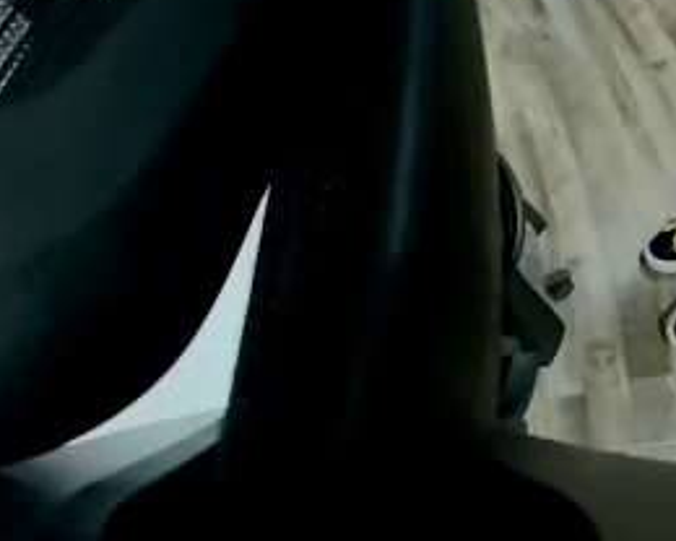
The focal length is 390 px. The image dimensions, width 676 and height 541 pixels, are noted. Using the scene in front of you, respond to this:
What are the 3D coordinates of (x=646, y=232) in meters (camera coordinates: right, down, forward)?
(0.753, -0.070, 0.839)

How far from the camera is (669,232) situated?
0.772 meters

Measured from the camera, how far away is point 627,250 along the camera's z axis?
33.69 inches

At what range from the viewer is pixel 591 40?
99.3 centimetres

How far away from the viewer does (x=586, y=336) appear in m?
0.872

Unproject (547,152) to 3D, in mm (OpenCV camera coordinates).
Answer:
(596, -318, 1016)

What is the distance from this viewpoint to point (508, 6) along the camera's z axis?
1181 millimetres

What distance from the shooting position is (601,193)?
36.07 inches

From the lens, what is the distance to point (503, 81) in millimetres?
1137

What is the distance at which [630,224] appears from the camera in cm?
86.3

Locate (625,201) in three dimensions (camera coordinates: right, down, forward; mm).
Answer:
(730, -153, 878)

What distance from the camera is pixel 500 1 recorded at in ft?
3.958
